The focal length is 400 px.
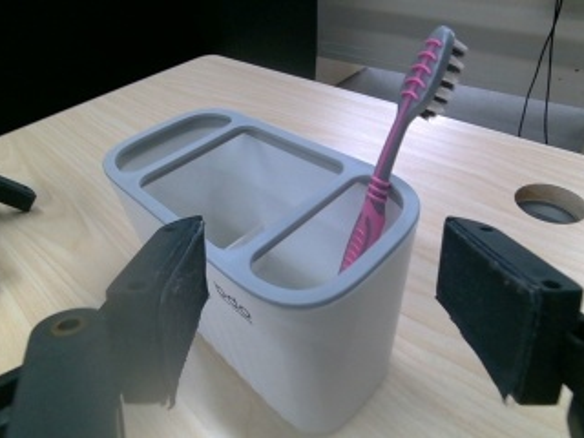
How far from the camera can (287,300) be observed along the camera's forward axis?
12.1 cm

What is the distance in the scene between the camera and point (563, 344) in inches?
2.70

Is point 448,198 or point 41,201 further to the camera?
point 41,201

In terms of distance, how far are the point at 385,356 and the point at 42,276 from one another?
261 mm

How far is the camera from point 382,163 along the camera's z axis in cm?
15.4

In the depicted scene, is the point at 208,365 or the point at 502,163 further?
the point at 502,163

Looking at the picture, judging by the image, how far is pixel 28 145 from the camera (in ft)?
1.563

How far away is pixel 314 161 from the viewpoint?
0.617ft

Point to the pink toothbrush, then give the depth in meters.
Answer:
(393,143), 0.151 meters

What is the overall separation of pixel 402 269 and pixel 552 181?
0.829 ft

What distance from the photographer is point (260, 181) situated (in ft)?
0.782

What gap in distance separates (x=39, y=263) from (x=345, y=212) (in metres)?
0.264

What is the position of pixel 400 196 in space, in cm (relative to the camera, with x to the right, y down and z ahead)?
(4.1, -0.9, 15.0)

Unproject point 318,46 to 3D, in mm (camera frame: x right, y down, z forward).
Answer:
(117, -762, 1747)

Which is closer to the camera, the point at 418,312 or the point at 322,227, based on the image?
the point at 322,227

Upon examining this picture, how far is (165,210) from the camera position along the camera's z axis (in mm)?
159

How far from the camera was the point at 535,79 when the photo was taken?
4.119 feet

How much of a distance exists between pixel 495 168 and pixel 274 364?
28.6cm
